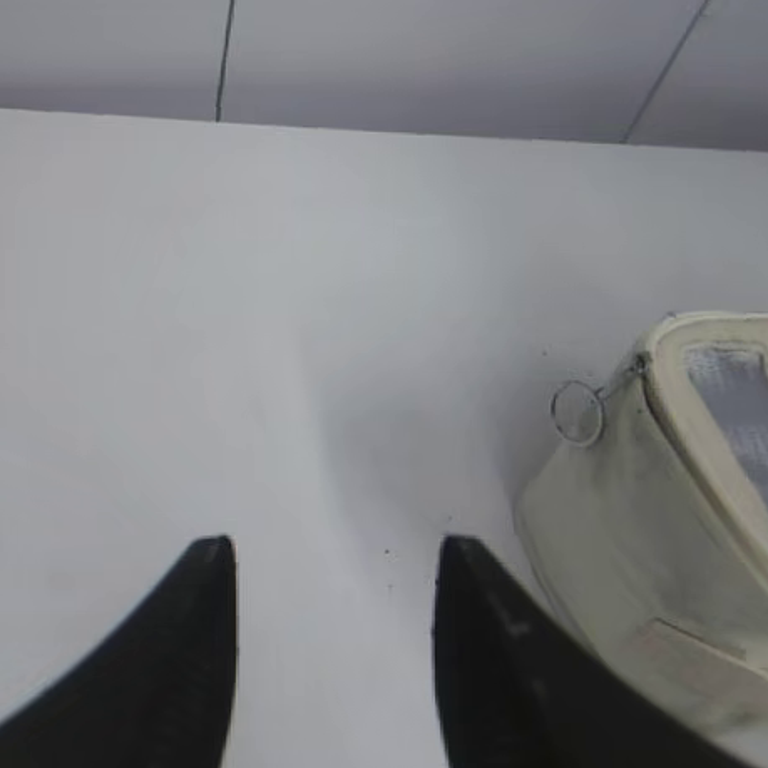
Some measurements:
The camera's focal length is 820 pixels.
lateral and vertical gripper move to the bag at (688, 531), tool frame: right by 5.3in, down by 3.6in
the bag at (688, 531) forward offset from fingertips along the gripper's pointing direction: 6.8in
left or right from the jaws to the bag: right
